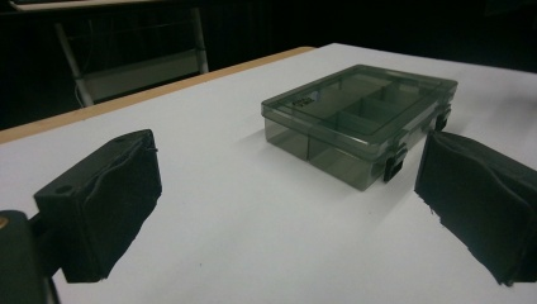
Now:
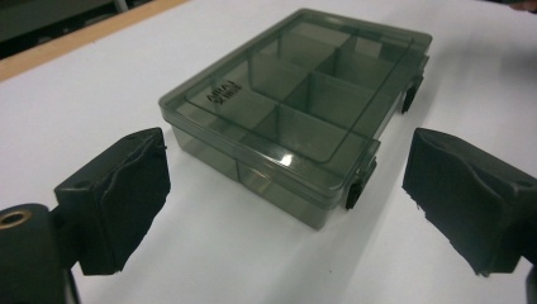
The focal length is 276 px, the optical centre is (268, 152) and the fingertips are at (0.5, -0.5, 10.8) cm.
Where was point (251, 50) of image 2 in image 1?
[321, 84]
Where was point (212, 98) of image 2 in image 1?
[295, 104]
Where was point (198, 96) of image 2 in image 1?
[286, 103]
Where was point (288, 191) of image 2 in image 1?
[342, 151]
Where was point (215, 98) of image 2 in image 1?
[298, 104]
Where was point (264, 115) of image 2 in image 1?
[329, 114]
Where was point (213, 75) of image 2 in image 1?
[296, 94]
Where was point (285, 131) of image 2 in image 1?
[342, 123]
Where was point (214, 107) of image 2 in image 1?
[298, 108]
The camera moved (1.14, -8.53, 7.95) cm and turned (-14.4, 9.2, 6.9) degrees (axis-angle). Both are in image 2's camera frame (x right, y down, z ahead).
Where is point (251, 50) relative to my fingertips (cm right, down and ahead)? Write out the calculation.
Same point in image 1: (321, 84)
Lens distortion: small
Without the rotation = (321, 84) rotated by (14.4, -9.2, -6.9) degrees = (265, 2)
Shift in y = 2 − 50 = -48 px
Pixels from centre = 2 − 152 = -150 px
Depth = (focal length × move down − pixels from centre × move ahead) ÷ shift = (276 × (-8.53) − (-150) × 7.95) ÷ (-48) = (-2354.28 − (-1192.5)) ÷ (-48) = -1161.78 ÷ (-48) = 24.2 cm
Right of the camera = (x − centre x) × depth ÷ focal length = (251 − 268) × 24.2 ÷ 276 = -1.5 cm
Down from the camera = (y − centre y) × depth ÷ focal length = (50 − 152) × 24.2 ÷ 276 = -8.9 cm
From the fingertips = (right, down, depth) − fingertips = (-1.5, -8.9, 24.2) − (0.5, -0.5, 10.8) = (-2.0, -8.4, 13.4) cm
Would the fingertips close on that exact spot? no
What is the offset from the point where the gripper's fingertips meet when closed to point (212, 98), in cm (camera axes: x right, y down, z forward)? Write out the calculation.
Same point in image 1: (295, 104)
Lens distortion: small
Without the rotation = (295, 104) rotated by (14.4, -9.2, -6.9) degrees = (240, 27)
Shift in y = 27 − 98 = -71 px
Pixels from centre = 27 − 152 = -125 px
Depth = (focal length × move down − pixels from centre × move ahead) ÷ shift = (276 × (-8.53) − (-125) × 7.95) ÷ (-71) = (-2354.28 − (-993.75)) ÷ (-71) = -1360.53 ÷ (-71) = 19.2 cm
Right of the camera = (x − centre x) × depth ÷ focal length = (212 − 268) × 19.2 ÷ 276 = -3.9 cm
Down from the camera = (y − centre y) × depth ÷ focal length = (98 − 152) × 19.2 ÷ 276 = -3.8 cm
From the fingertips = (right, down, depth) − fingertips = (-3.9, -3.8, 19.2) − (0.5, -0.5, 10.8) = (-4.4, -3.3, 8.4) cm
Would the fingertips close on that exact spot? no
